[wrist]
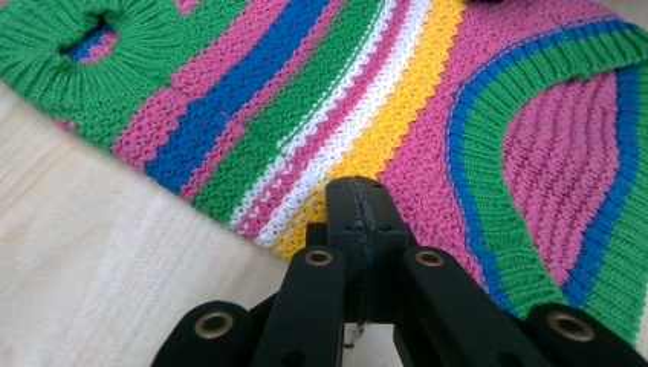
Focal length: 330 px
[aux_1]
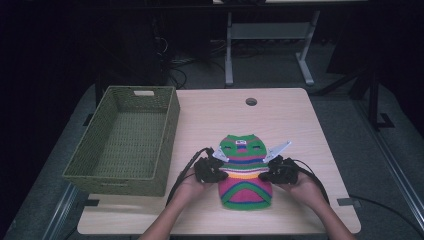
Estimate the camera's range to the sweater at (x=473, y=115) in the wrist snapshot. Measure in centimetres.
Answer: 12
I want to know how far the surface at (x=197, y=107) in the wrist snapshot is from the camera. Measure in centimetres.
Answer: 10
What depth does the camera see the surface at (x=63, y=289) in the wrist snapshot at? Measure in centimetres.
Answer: 10
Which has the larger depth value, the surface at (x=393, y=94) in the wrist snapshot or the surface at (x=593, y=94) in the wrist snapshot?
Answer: surface at (x=593, y=94) in the wrist snapshot
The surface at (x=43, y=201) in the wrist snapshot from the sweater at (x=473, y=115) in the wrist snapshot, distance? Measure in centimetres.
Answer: 15
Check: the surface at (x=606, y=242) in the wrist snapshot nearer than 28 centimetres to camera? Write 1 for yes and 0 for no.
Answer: 1
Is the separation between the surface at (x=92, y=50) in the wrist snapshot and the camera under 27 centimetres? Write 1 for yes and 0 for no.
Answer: 1
